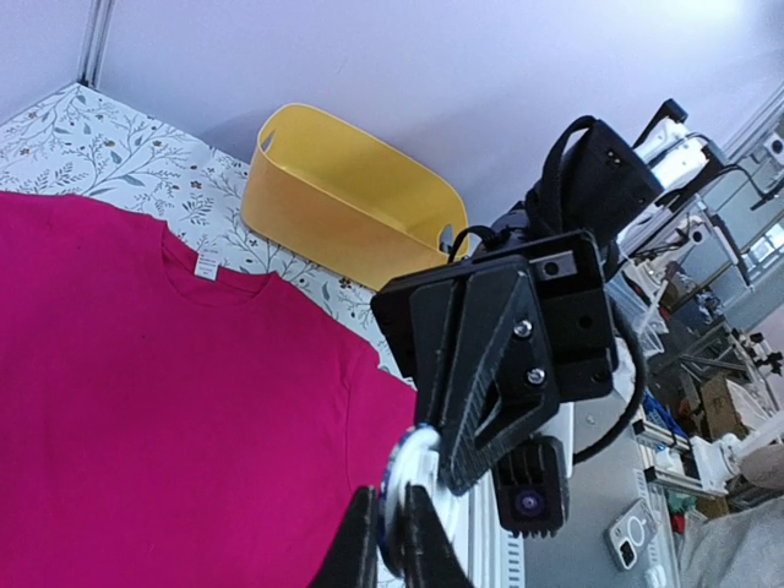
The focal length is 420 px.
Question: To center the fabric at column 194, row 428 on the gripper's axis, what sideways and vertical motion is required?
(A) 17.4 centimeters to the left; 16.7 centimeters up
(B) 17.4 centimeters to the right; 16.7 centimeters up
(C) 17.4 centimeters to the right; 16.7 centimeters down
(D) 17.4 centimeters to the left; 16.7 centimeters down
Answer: D

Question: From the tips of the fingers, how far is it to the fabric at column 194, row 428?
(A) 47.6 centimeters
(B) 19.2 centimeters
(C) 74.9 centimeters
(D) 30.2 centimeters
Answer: D

